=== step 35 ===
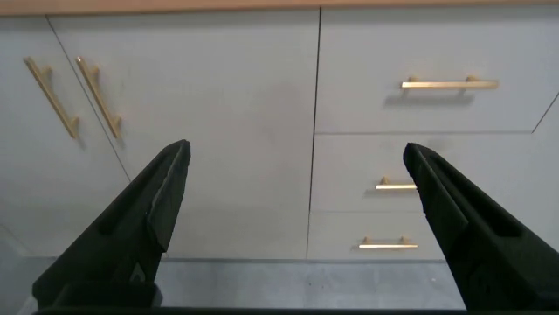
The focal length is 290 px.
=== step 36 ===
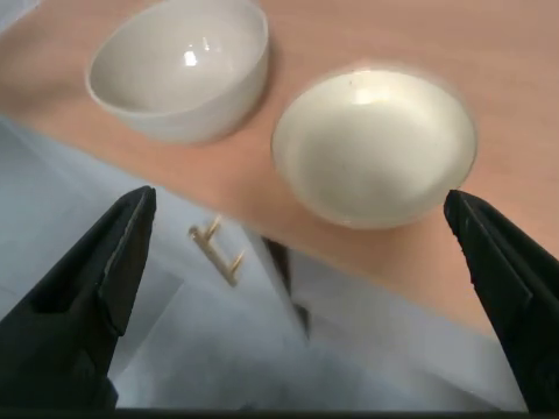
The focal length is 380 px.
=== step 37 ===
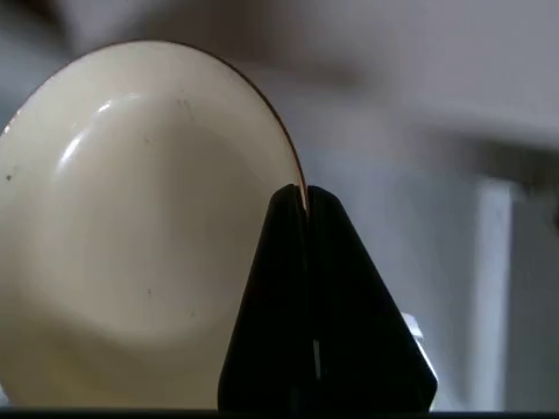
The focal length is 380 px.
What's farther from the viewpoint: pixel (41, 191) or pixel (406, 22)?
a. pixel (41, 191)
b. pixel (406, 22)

b

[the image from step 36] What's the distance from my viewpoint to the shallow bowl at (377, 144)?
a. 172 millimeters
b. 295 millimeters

b

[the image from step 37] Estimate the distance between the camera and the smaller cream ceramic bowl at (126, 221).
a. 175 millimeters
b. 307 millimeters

a

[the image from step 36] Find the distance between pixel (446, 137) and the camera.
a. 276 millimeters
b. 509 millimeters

a

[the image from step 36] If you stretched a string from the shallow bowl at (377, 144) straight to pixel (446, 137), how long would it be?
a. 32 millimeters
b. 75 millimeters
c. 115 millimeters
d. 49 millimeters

d

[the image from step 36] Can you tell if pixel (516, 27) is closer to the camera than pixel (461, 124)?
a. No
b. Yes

a

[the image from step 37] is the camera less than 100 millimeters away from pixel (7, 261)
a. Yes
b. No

b

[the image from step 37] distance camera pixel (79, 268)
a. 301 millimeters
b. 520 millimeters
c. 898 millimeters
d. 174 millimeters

d

